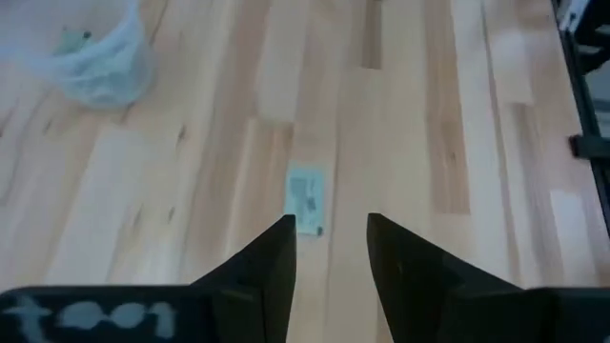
How far must the end effector move forward until its tips are level with the sachet? (in inches)
Answer: 6.2 inches
how much left or right till im lined up with the sachet
(in inches)
Answer: Left 0.4 inches
